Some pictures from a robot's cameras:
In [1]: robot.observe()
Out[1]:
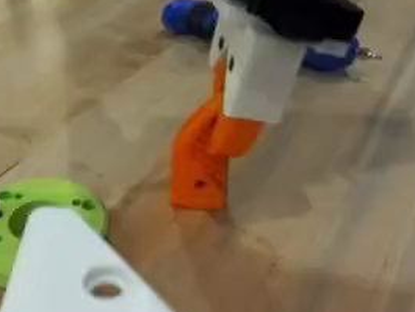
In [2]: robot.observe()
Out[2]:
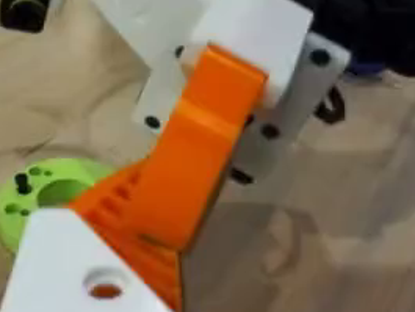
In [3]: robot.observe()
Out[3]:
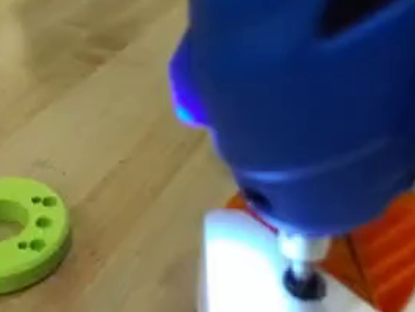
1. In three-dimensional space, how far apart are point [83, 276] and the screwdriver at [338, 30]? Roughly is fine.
31 centimetres or so.
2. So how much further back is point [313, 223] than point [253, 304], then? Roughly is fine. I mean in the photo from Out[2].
Looks like 6 centimetres.
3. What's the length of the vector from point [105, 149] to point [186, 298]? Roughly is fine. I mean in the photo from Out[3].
I get 15 centimetres.
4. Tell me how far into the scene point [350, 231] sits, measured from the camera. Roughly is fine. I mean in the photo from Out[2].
Somewhere near 41 centimetres.
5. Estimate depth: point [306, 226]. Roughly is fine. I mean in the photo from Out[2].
I'd say 41 centimetres.
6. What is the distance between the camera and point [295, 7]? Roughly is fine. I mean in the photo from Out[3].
7 centimetres.
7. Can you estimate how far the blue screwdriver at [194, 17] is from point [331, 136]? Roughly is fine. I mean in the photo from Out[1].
Approximately 20 centimetres.
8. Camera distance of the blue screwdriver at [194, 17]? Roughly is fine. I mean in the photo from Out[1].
Estimated at 60 centimetres.
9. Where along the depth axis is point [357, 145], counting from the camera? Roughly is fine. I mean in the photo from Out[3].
Approximately 8 centimetres.
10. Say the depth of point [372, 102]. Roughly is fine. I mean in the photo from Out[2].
Estimated at 55 centimetres.
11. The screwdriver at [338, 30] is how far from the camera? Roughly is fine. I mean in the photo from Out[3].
It's 7 centimetres away.
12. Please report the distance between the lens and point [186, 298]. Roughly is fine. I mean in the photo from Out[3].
35 centimetres from the camera.
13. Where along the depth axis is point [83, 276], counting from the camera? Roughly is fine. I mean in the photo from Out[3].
Around 36 centimetres.
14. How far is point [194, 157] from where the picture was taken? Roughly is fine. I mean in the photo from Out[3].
Its depth is about 46 centimetres.
